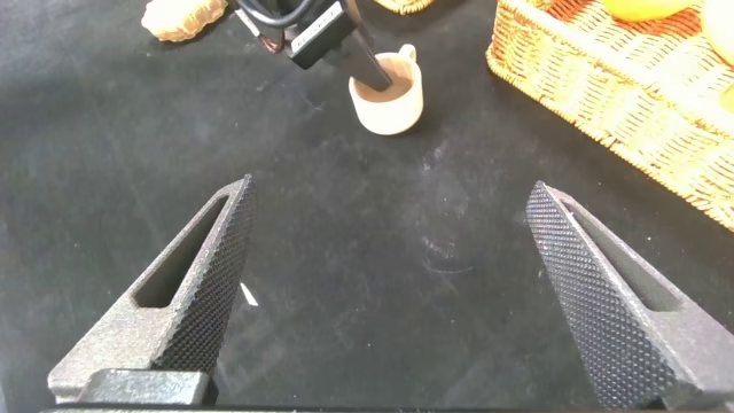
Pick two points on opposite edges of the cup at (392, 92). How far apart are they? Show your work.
Real size: about 5.3 cm
Endpoints: (354, 105), (421, 83)
Size in the image = sqrt((421 - 354)^2 + (105 - 83)^2) = 71 px
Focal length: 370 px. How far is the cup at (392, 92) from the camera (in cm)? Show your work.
Distance from the camera = focal length * real size / size in the image = 370 * 5.3 / 71 = 27.6 cm
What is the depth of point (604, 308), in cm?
8.6
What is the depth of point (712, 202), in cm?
22.4
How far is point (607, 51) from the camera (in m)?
0.222
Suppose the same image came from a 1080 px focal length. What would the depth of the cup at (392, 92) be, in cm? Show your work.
Distance from the camera = focal length * real size / size in the image = 1080 * 5.3 / 71 = 80.6 cm
